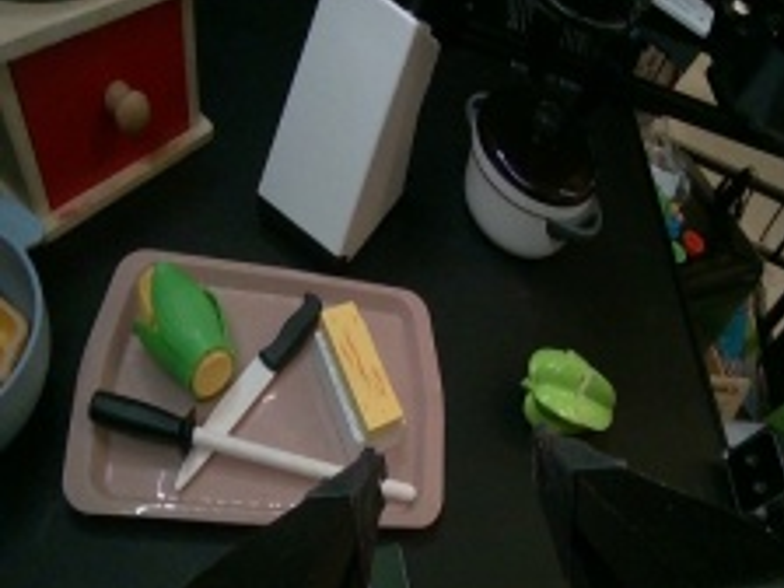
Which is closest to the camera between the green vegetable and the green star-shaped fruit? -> The green vegetable is closer.
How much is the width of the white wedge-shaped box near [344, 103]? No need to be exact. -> Around 10 cm, I'd say.
